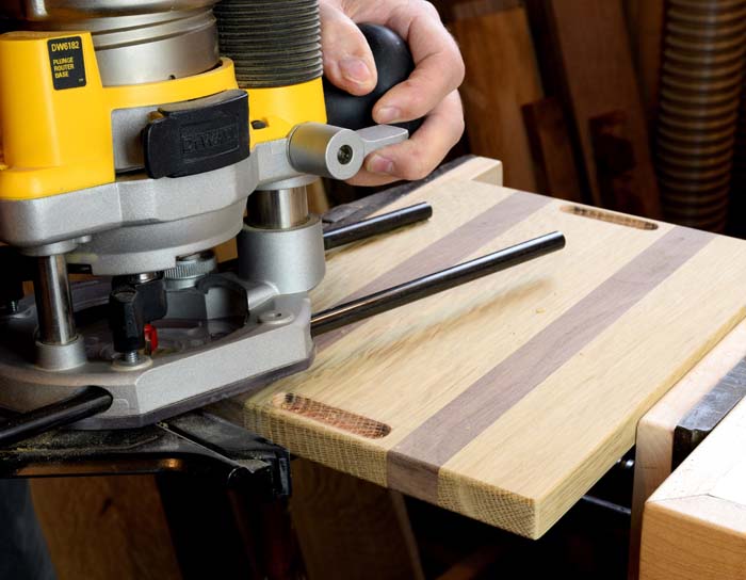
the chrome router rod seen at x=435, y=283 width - 1.1 cm
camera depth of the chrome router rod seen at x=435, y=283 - 99.9 cm
